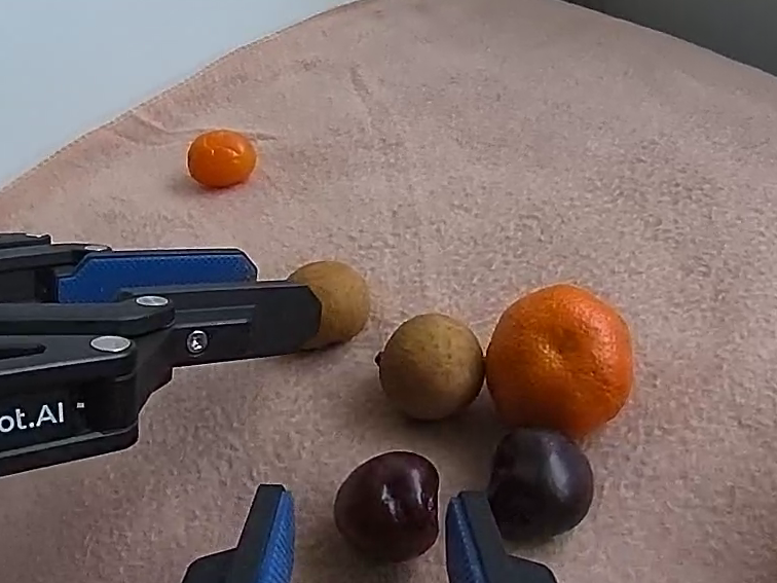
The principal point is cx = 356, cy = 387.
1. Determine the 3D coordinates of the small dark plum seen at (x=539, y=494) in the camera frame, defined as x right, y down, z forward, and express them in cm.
(3.7, 3.1, 12.7)
